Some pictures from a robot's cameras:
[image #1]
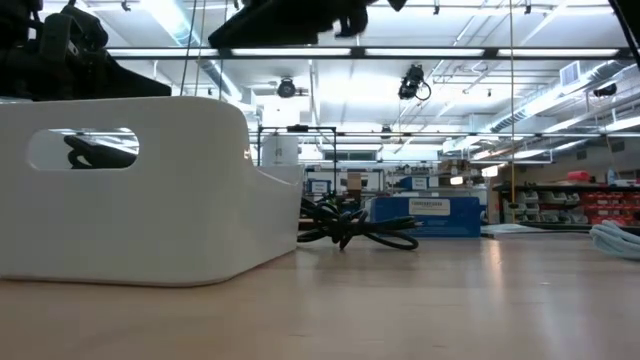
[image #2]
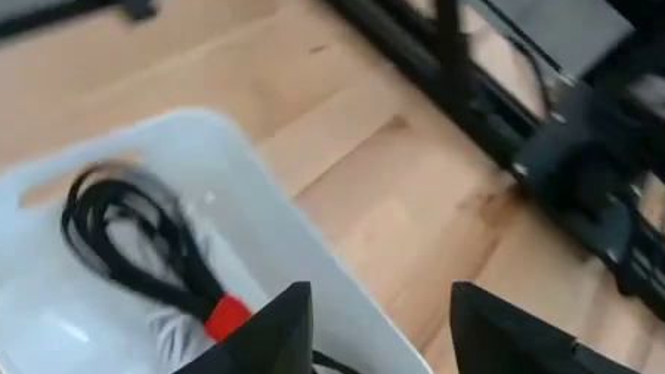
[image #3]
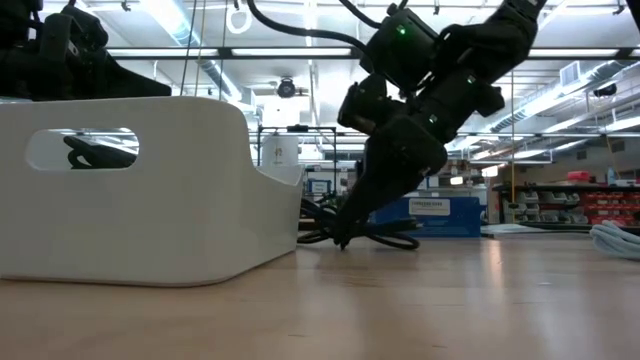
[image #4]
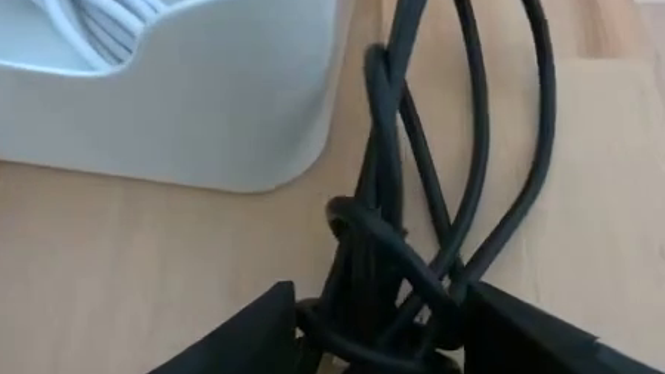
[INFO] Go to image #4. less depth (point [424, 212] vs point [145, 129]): point [145, 129]
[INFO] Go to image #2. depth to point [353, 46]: 449 millimetres
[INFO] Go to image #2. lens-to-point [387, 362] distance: 275 millimetres
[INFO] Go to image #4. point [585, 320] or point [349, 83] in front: point [585, 320]
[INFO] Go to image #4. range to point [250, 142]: 125 millimetres
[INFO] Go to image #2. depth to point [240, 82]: 372 millimetres
